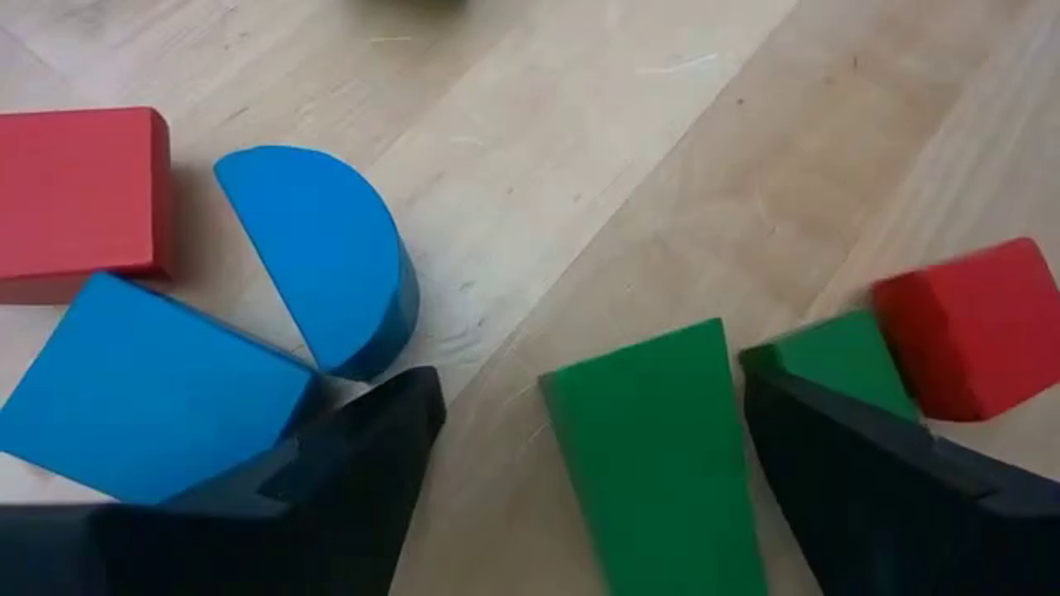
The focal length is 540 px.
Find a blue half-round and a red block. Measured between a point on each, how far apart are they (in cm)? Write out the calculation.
Blue half-round: at (323, 249), depth: about 8.0 cm
Red block: at (976, 325), depth: about 10.3 cm
Gap across the image: about 11.8 cm
Depth gap = 10.3 - 8.0 = 2.3 cm
Total distance = sqrt(gap across the image^2 + depth gap^2) = sqrt(11.8^2 + 2.3^2) = 12.0 cm
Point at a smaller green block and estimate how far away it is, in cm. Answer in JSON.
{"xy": [837, 358], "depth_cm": 10.3}
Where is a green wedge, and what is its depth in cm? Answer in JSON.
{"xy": [664, 456], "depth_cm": 8.8}
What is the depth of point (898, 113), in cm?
13.2
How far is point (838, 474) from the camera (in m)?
0.079
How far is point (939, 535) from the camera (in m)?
0.062
